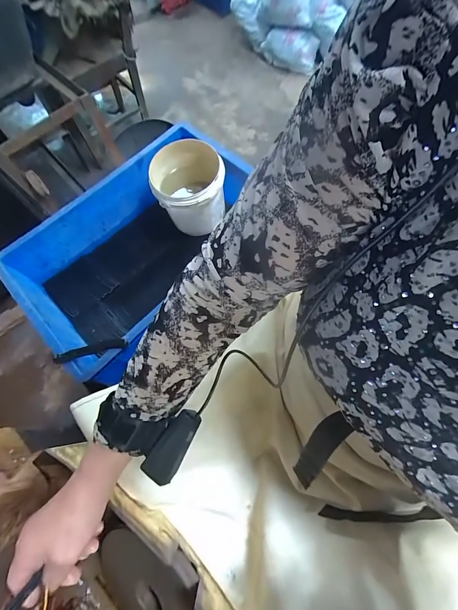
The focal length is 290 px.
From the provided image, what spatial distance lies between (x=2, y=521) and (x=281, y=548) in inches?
14.76

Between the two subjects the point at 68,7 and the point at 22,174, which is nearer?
the point at 22,174

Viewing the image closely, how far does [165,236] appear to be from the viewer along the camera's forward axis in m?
0.746

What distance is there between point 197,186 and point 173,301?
1.916 ft

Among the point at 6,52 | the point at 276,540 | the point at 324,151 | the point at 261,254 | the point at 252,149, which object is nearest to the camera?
the point at 324,151

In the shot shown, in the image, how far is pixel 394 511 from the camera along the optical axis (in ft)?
1.099

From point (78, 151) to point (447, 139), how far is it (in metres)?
1.894

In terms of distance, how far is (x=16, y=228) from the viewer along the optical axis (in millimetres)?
1172

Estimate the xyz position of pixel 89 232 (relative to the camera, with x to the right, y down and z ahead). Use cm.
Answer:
(-33.2, -17.3, 68.9)

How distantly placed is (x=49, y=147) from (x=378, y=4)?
6.037ft

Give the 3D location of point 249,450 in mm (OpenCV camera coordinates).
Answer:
(30, 216, 426)

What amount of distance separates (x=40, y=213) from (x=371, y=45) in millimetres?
1348

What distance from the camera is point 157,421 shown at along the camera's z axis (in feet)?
0.956

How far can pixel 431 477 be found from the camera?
181mm

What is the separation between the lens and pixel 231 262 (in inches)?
8.66

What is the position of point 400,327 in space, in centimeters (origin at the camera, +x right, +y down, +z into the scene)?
(10.2, 1.3, 17.1)

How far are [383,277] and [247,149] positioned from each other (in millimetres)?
1878

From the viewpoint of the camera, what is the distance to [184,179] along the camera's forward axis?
72.0 centimetres

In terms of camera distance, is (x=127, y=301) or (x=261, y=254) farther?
(x=127, y=301)

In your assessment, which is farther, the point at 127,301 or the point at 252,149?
the point at 252,149

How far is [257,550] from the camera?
39.0 centimetres

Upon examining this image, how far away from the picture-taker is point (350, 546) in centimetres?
34.7

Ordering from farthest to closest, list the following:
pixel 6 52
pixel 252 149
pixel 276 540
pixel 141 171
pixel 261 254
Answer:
pixel 252 149, pixel 6 52, pixel 141 171, pixel 276 540, pixel 261 254
